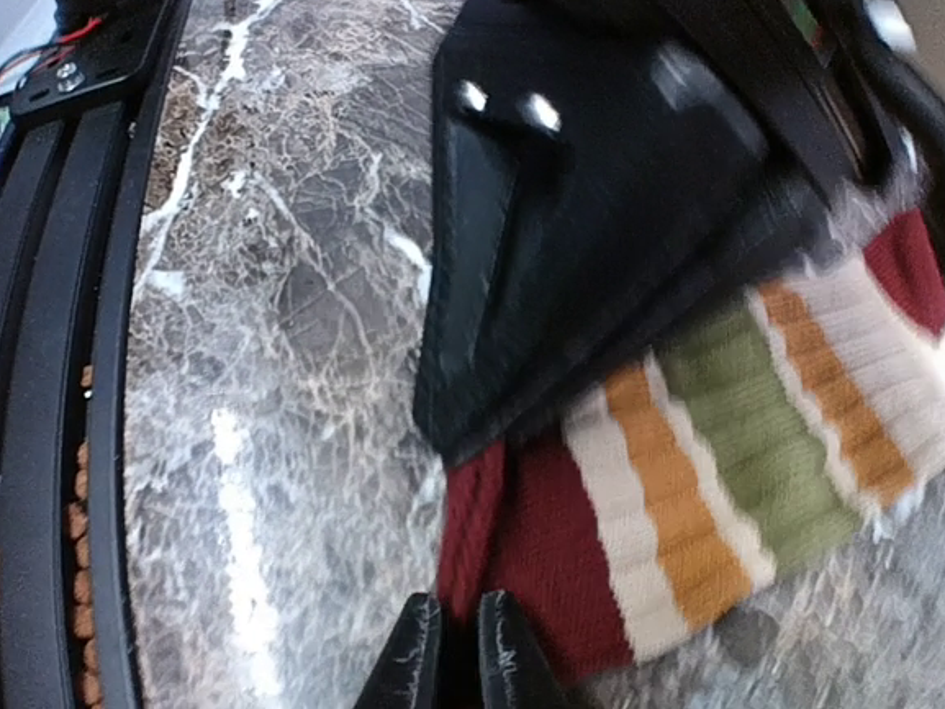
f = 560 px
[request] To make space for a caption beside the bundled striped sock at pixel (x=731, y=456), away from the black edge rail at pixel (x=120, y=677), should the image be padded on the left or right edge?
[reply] right
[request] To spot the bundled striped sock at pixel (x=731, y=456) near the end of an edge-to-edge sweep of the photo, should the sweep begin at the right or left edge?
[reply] left
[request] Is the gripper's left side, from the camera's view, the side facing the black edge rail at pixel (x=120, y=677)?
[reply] yes
